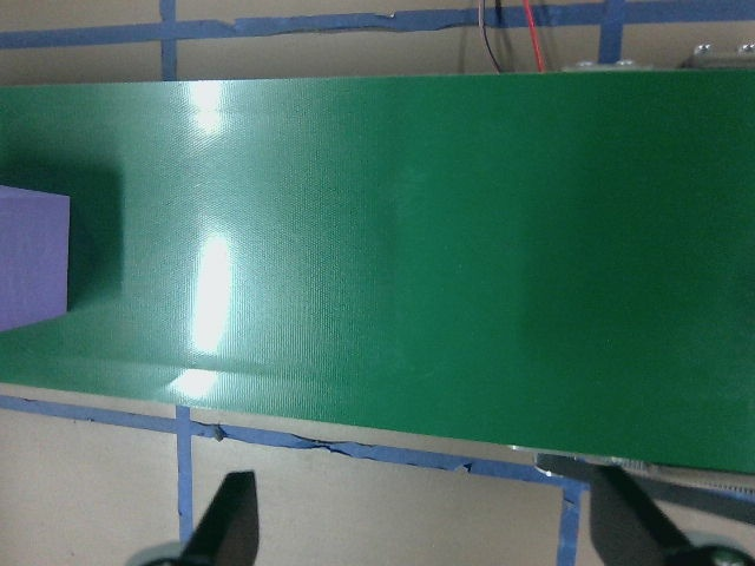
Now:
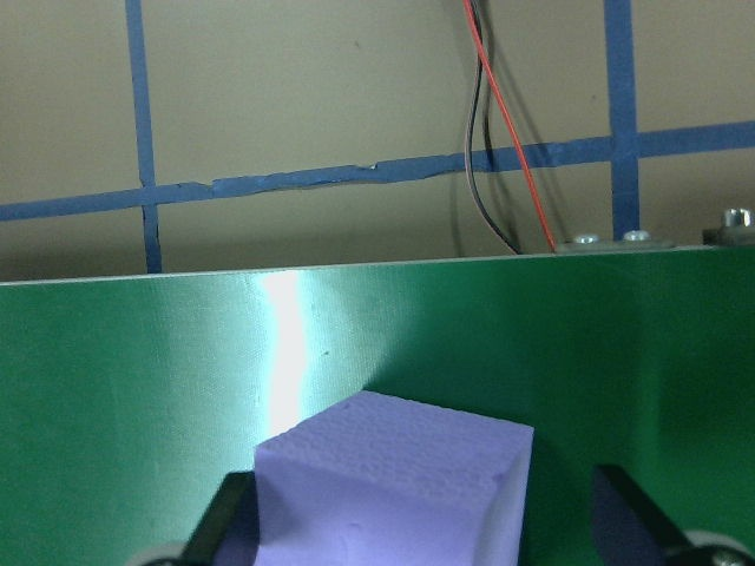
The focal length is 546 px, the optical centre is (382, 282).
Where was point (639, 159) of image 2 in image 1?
[624, 25]
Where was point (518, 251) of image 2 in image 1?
hidden
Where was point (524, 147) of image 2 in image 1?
[531, 7]
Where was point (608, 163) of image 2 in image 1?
[598, 26]
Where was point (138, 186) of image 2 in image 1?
[158, 20]
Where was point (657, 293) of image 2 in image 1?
[637, 103]
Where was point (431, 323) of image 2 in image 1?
[451, 127]
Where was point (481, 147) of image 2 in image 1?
[492, 5]
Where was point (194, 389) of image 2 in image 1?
[230, 186]
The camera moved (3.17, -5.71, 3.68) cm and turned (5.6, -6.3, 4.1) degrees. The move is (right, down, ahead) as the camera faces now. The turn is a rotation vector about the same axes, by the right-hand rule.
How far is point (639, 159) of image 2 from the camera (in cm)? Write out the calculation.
Same point in image 1: (624, 25)
Lens distortion: small
Corrected for the turn = (624, 25) rotated by (-5.6, 6.3, -4.1) degrees = (670, 57)
Disparity in y = 57 - 159 = -102 px
Pixels from centre = 57 - 282 = -225 px
Depth = (focal length * move down - pixels from centre * move ahead) / disparity = (546 * (-5.71) - (-225) * 3.68) / (-102) = (-3117.66 - (-828)) / (-102) = -2289.66 / (-102) = 22.4 cm
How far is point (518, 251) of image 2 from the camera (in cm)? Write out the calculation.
Same point in image 1: hidden, so can't triangulate
Depth by eye ~ 23.6 cm
